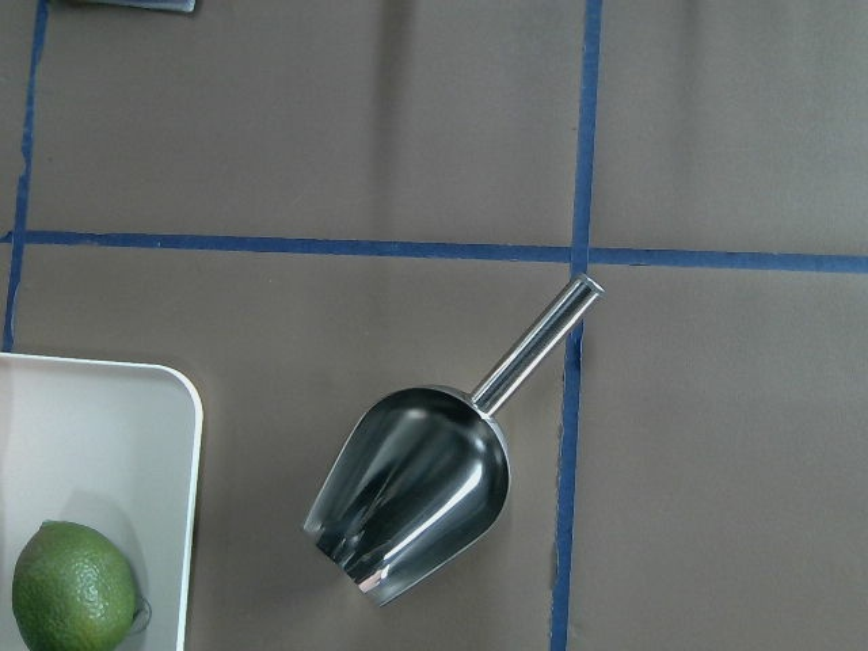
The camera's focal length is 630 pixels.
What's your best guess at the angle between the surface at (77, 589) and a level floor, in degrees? 43 deg
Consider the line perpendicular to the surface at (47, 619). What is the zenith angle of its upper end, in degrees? 8 deg
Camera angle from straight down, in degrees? 10 deg
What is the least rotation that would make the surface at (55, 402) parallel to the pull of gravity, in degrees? 90 deg
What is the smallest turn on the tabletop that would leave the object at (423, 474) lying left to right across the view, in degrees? 43 deg
